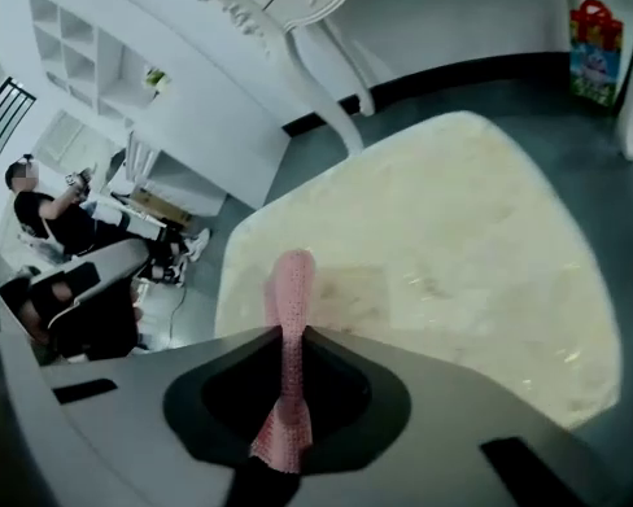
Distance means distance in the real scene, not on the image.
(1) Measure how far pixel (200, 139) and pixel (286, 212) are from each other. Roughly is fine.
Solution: 35 in
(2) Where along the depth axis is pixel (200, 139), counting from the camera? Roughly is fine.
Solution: 29 in
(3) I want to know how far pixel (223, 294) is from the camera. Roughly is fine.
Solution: 9 in
